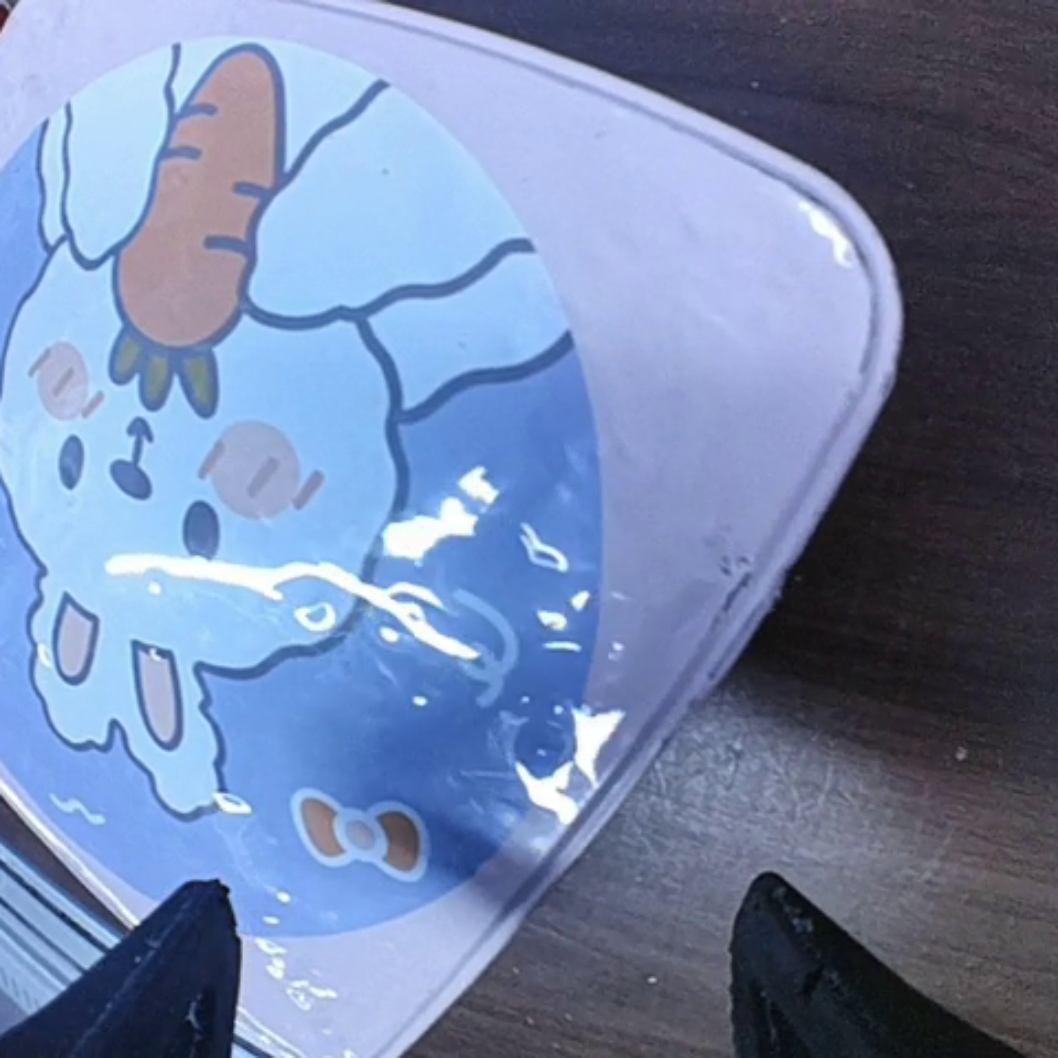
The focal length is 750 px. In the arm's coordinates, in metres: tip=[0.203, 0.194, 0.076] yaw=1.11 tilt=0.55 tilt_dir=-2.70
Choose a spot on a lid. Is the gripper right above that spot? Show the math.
Lid: at (393, 391)
Where the gripper would land: (505, 896)
Gap right in the picture ≈ -0.010 m
Gap up in the picture ≈ 0.072 m
Picture right, in the arm's axes = (cos(yaw), sin(yaw)) = (cos(1.11), sin(1.11)) = (0.445, 0.896)
Picture up, in the arm's axes = (-sin(yaw), cos(yaw)) = (-0.896, 0.445)
Move = gap right * picture right + gap up * picture up = -0.010 * (0.445, 0.896) + 0.072 * (-0.896, 0.445) = (-0.069, 0.023) m
Goal = tip + move = (0.203, 0.194) + (-0.069, 0.023) = (0.134, 0.217) m
Distance to move = sqrt((-0.069)^2 + 0.023^2) = 0.073 m
Lined up (within 0.02 m)? 0.073 >= 0.02, so no
